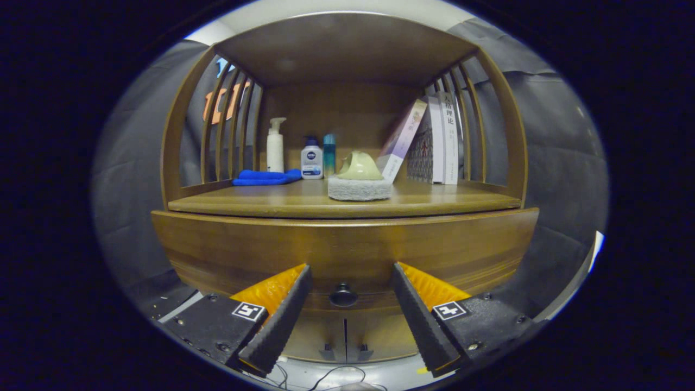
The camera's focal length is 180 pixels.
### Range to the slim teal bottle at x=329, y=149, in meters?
Depth: 0.450 m.

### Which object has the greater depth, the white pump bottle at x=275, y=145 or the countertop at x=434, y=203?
The white pump bottle sits farther back.

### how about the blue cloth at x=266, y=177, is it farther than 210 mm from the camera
Yes

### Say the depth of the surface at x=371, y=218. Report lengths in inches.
Its depth is about 6.1 in.

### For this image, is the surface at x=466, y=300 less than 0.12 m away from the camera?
Yes

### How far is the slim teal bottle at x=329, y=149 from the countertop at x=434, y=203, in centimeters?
I get 35.9 cm.

